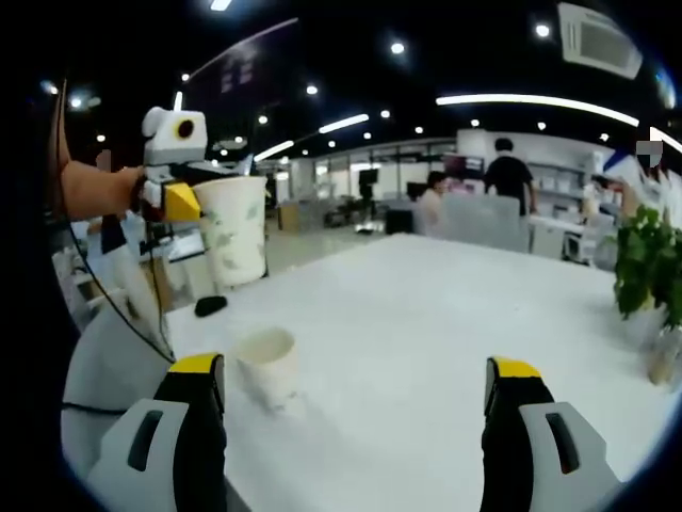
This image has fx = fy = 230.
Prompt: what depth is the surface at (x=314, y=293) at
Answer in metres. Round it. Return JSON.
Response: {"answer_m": 0.60}

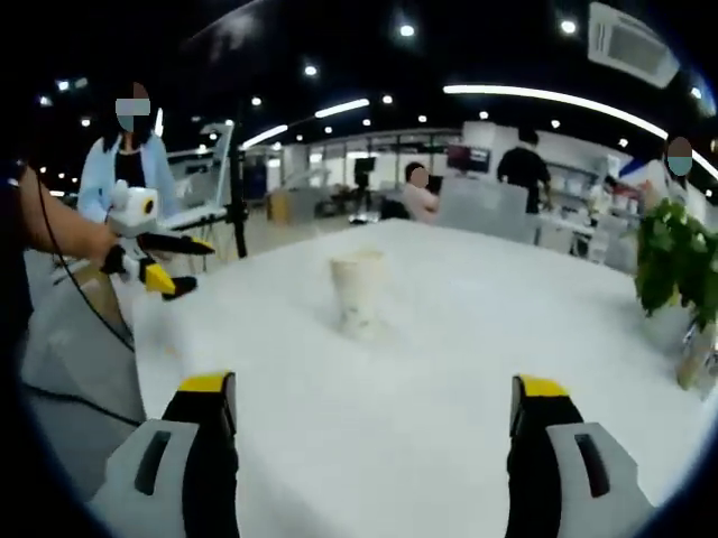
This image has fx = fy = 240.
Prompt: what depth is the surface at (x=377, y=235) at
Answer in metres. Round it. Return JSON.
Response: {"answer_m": 0.88}

